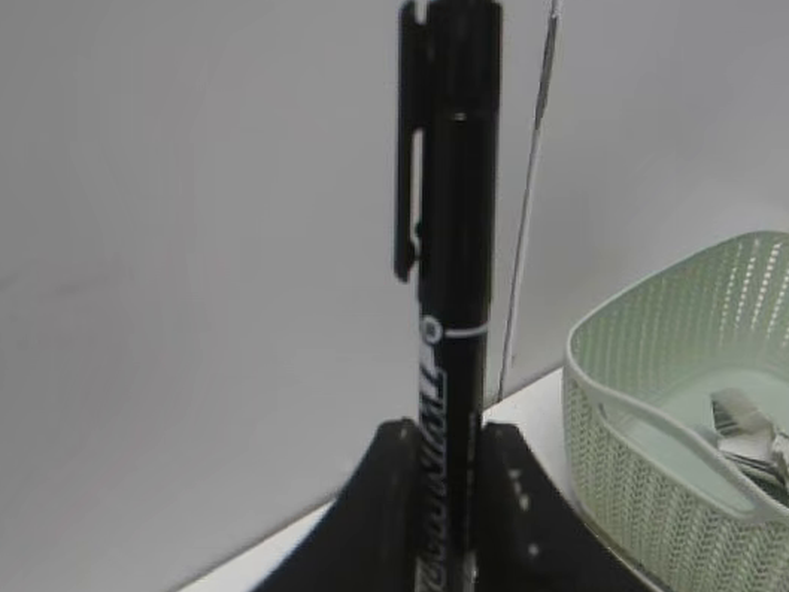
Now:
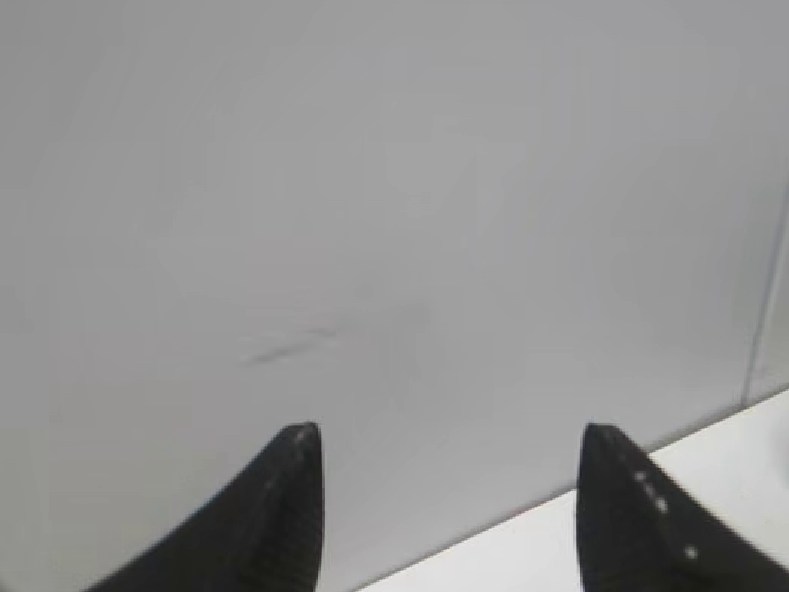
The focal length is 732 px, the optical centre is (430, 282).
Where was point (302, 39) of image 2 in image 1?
out of view
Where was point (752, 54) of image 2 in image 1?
out of view
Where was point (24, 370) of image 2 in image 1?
out of view
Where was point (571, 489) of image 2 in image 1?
[327, 503]
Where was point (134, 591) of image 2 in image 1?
on the gripper
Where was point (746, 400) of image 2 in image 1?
[503, 391]
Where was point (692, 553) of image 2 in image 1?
on the gripper
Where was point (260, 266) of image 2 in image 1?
out of view
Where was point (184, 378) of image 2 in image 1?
out of view
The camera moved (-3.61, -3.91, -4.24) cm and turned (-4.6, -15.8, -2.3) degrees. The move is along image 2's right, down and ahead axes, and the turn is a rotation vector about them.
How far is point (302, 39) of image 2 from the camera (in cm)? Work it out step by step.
In image 1: out of view, so can't triangulate
Depth ≈ 22.4 cm
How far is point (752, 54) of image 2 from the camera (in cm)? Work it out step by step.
In image 1: out of view, so can't triangulate
Depth ≈ 31.6 cm
